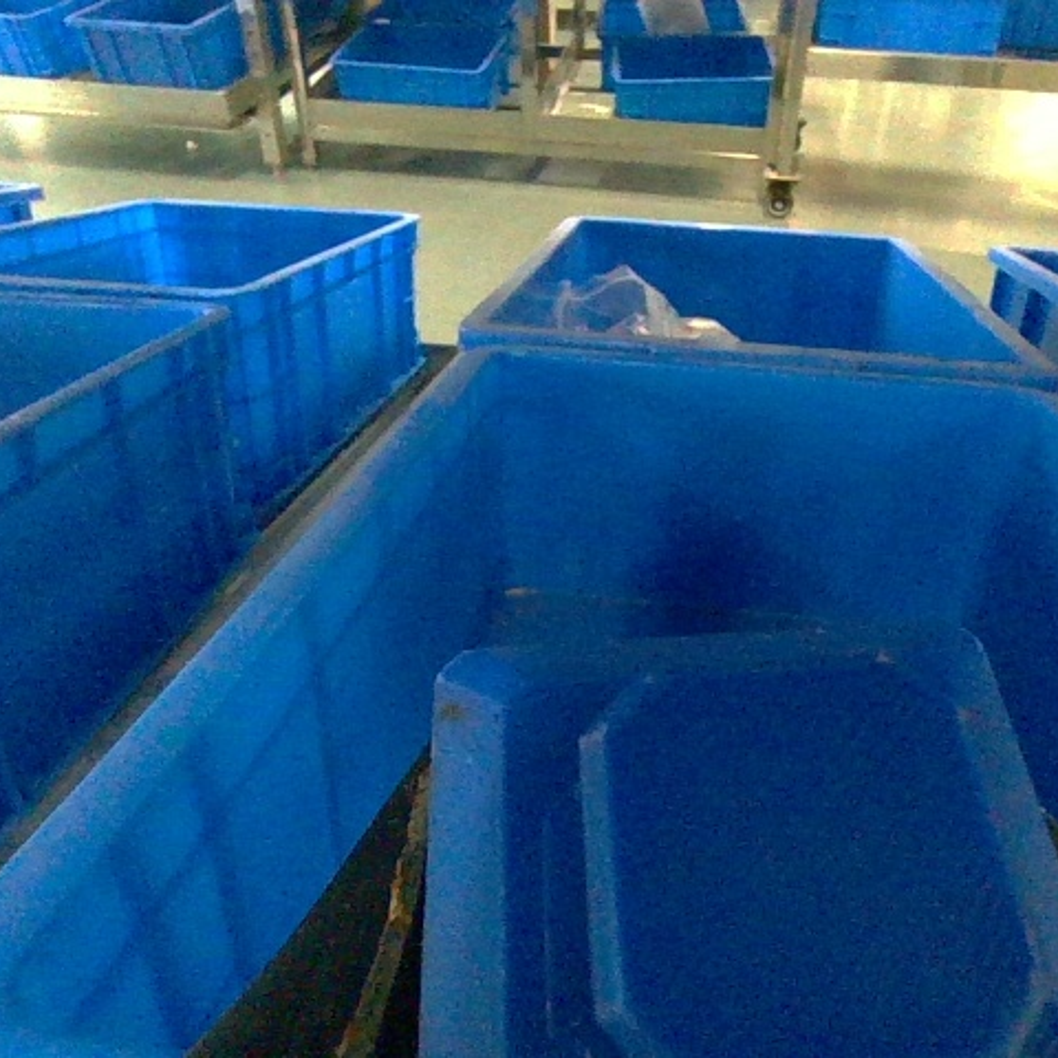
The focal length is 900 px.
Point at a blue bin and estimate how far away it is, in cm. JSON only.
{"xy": [759, 825], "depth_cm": 6.3}
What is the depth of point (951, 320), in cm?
66.6
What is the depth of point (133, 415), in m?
0.458
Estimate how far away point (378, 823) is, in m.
0.072
